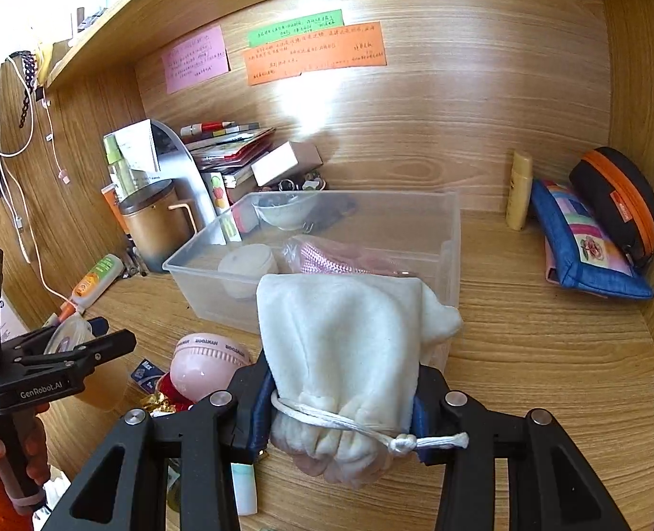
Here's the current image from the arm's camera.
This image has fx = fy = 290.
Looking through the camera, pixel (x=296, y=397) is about 8.2 cm away.
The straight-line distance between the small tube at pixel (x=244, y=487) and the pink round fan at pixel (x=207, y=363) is 8.4 cm.
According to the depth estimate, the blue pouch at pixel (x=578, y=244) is 19.6 cm from the camera.
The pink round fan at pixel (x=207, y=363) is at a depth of 17.1 cm.
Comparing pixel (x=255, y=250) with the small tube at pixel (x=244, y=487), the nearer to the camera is the small tube at pixel (x=244, y=487).
